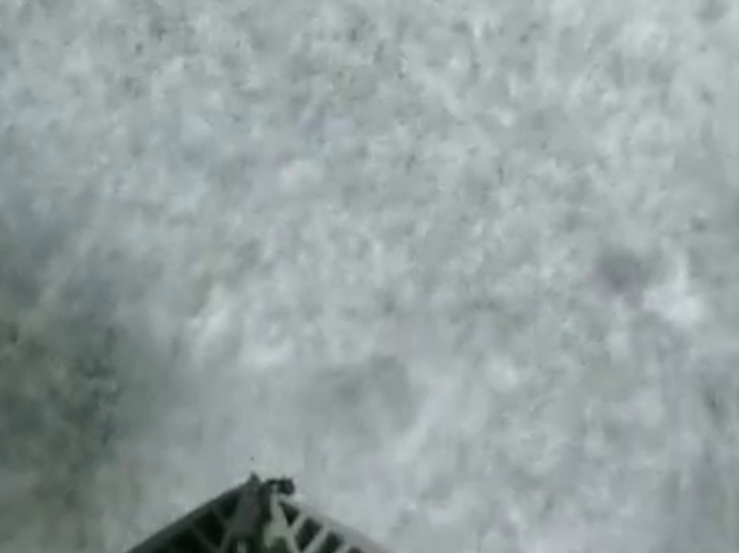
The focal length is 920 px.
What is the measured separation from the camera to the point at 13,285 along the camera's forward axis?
0.146 m

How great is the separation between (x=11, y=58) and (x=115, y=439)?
0.066 m

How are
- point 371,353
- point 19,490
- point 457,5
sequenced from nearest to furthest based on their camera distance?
point 19,490 < point 371,353 < point 457,5

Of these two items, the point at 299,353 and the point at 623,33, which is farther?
the point at 623,33

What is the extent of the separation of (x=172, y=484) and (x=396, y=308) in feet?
0.160

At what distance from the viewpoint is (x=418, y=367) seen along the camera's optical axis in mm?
160

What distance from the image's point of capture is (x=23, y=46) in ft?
0.515

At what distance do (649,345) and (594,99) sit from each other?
0.048 metres

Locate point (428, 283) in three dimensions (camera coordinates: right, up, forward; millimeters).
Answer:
(11, -1, 165)

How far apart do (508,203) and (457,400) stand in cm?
3.8

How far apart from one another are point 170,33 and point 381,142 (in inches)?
1.62

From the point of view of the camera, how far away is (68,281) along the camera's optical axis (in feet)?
0.487

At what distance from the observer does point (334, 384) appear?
156 mm

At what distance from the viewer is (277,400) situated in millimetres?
152

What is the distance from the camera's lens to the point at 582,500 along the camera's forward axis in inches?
6.37

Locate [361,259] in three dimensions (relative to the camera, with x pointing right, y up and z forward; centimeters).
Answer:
(-0.1, 0.3, 16.3)

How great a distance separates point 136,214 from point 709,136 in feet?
0.368

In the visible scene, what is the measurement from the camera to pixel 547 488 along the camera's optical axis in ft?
0.527

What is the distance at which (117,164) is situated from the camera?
0.156m

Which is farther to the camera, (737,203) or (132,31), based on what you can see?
(737,203)

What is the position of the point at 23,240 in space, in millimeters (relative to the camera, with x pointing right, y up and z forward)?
(-56, 6, 148)

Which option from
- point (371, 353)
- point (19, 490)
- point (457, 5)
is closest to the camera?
point (19, 490)
